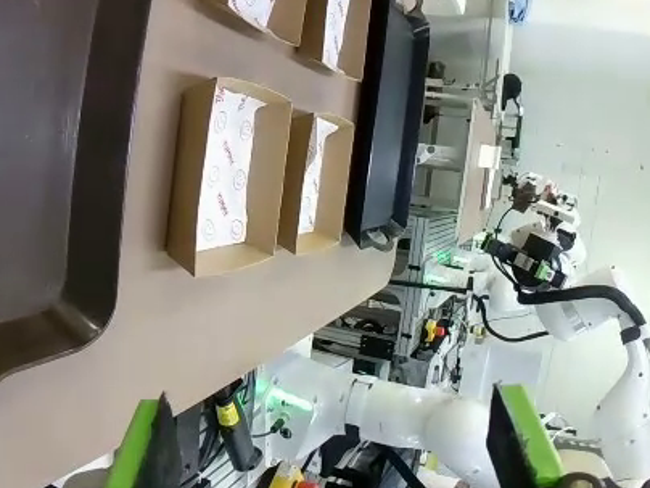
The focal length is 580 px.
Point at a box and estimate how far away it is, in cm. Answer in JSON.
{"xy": [264, 181], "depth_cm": 51.7}
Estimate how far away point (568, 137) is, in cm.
473.8
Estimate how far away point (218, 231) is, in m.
0.479
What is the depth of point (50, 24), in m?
0.273
